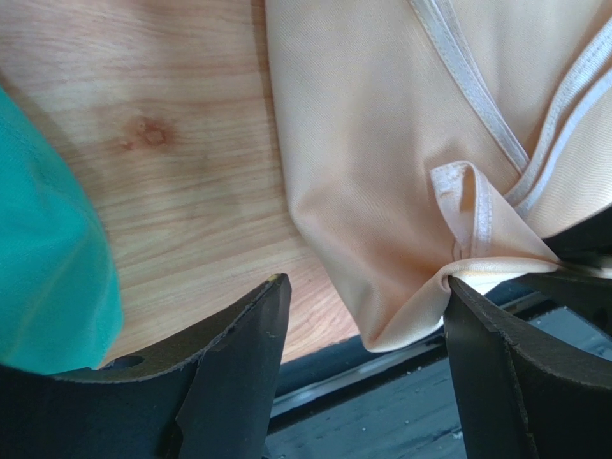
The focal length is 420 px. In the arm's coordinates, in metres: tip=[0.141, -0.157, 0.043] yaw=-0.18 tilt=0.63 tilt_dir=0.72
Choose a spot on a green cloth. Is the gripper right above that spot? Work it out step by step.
Green cloth: pixel (21, 239)
Spot straight below the gripper: (341, 258)
Offset right in the picture ~ -0.092 m
Offset up in the picture ~ 0.035 m
Picture right, in the arm's axes = (cos(yaw), sin(yaw)) = (cos(-0.18), sin(-0.18)) = (0.984, -0.179)
Picture up, in the arm's axes = (-sin(yaw), cos(yaw)) = (0.179, 0.984)
Move = offset right * picture right + offset up * picture up = -0.092 * (0.984, -0.179) + 0.035 * (0.179, 0.984) = (-0.084, 0.051) m
Goal = tip + move = (0.141, -0.157) + (-0.084, 0.051) = (0.057, -0.106) m
Distance to move = sqrt((-0.084)**2 + 0.051**2) = 0.098 m
Lined up (within 0.02 m)? 0.098 >= 0.02, so no
